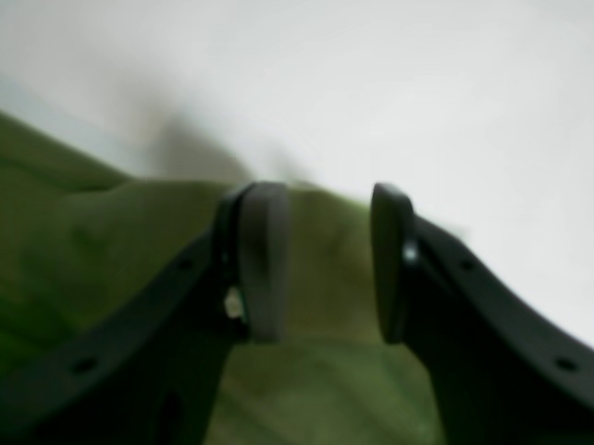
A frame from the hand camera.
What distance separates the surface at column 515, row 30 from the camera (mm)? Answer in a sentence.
The surface at column 515, row 30 has a depth from the camera of 209 mm.

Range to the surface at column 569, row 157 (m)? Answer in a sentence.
The surface at column 569, row 157 sits 0.21 m from the camera.

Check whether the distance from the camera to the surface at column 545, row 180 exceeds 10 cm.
yes

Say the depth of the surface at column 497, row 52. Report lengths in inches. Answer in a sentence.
Measured from the camera, the surface at column 497, row 52 is 8 in away.

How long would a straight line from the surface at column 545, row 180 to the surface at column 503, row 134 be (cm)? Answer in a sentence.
The estimated distance from the surface at column 503, row 134 to the surface at column 545, row 180 is 4 cm.

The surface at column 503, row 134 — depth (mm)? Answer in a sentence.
The surface at column 503, row 134 is at a depth of 207 mm.

